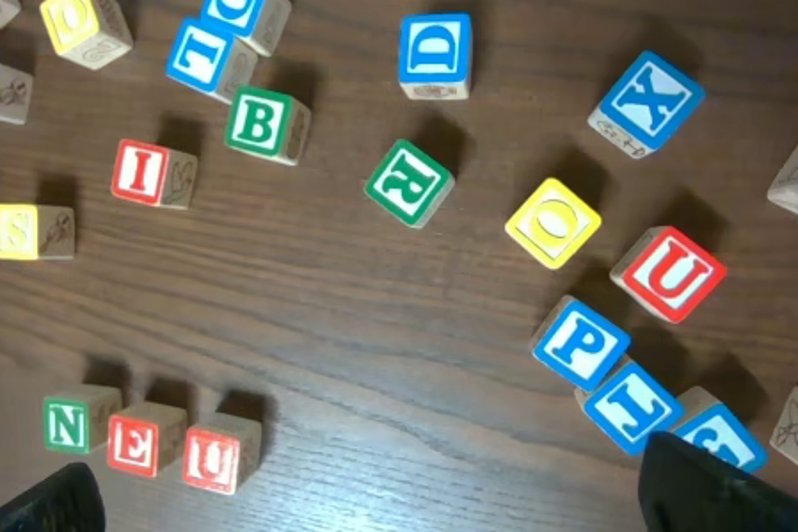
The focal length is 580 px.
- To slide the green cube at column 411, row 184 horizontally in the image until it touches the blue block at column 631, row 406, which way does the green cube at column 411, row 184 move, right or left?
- Right.
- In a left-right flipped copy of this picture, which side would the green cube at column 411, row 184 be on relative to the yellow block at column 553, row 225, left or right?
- Right.
